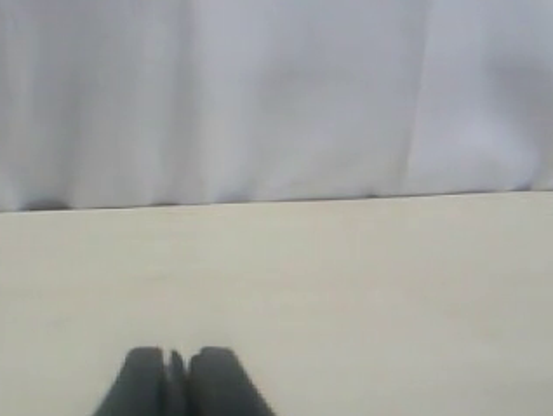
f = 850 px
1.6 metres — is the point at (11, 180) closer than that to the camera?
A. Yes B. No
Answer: A. Yes
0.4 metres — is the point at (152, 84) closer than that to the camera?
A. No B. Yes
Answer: A. No
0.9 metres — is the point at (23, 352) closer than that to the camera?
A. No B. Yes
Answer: B. Yes
